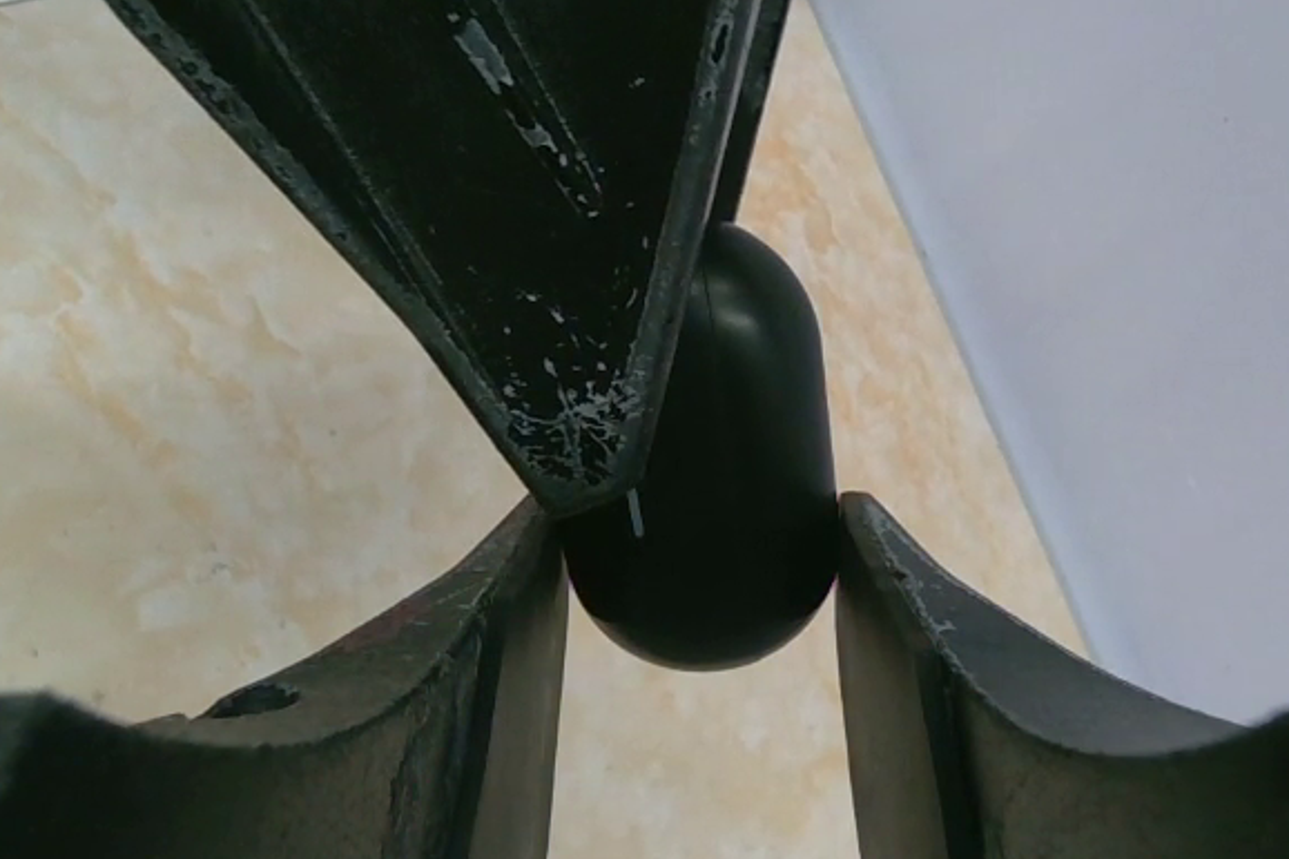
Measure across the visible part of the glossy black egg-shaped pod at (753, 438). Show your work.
Real size ≈ 5.2 cm
Edge pixels: (644, 657), (815, 316)
Size in the image = √((815 − 644)² + (657 − 316)²) = 381 px
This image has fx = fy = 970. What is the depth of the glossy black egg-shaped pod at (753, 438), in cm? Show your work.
Depth = focal length × real size / size in the image = 970 × 5.2 / 381 = 13.2 cm
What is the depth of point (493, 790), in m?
0.092
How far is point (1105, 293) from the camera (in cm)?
57.2
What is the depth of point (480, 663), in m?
0.086
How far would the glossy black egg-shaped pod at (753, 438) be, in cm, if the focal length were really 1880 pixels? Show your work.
Depth = focal length × real size / size in the image = 1880 × 5.2 / 381 = 25.7 cm
